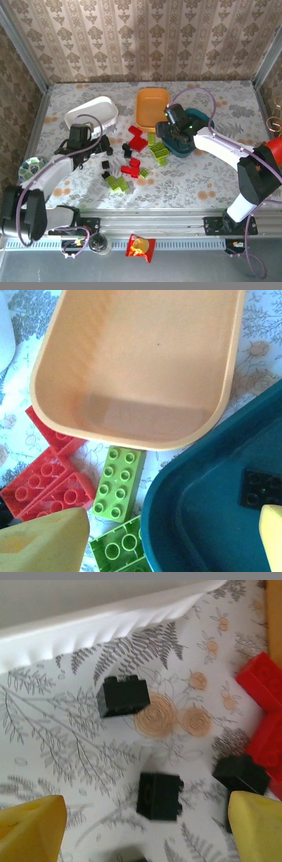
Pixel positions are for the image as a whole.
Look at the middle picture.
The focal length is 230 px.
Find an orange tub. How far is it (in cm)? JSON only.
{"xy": [141, 360], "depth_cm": 24.9}
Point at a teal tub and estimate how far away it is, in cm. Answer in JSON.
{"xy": [176, 512], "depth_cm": 19.9}
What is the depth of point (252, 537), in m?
0.19
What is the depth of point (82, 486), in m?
0.20
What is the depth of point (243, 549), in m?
0.19
